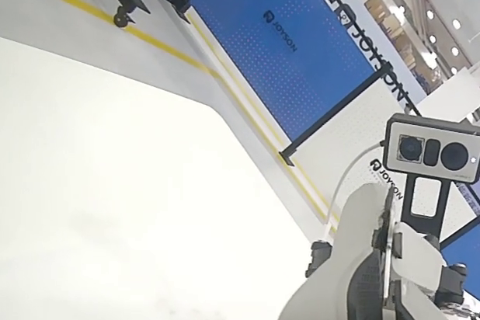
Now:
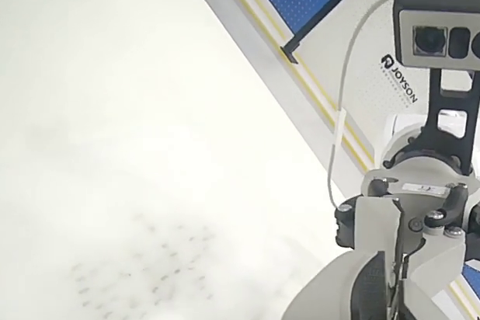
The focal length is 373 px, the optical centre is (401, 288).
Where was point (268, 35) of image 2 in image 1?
[268, 142]
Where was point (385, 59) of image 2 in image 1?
[373, 163]
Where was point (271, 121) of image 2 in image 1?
[276, 219]
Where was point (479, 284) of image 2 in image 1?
out of view
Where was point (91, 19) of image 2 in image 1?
[131, 134]
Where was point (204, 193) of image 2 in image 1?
[218, 281]
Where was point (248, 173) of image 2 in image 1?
[255, 264]
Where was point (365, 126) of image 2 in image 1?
hidden
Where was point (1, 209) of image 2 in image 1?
[50, 292]
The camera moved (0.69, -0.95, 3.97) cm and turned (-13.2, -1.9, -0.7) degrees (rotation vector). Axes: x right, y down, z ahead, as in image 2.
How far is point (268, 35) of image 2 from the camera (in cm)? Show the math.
Match in image 1: (268, 142)
Lens distortion: too large to triangulate
Depth by eye ≈ 268.4 cm
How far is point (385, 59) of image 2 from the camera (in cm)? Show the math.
Match in image 1: (373, 163)
Lens distortion: small
Without the rotation = (373, 163) rotated by (13.2, 1.9, 0.7) degrees = (385, 57)
Parallax in y = 57 - 59 = -2 px, too small to triangulate
Depth by eye ≈ 275.7 cm
